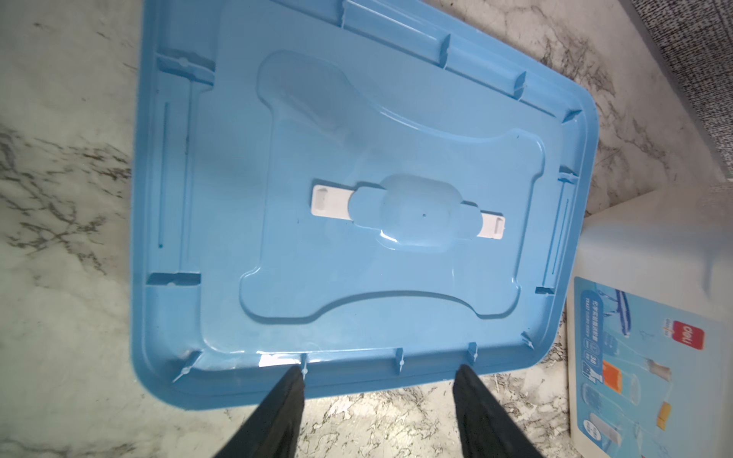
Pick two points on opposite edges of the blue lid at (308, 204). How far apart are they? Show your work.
Physical size ≈ 34.3 cm
Edges: (133, 204), (585, 204)
Size in the image = 585 − 133 = 452 px
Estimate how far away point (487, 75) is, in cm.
20.1
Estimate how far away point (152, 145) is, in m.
0.13
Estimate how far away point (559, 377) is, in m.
0.30
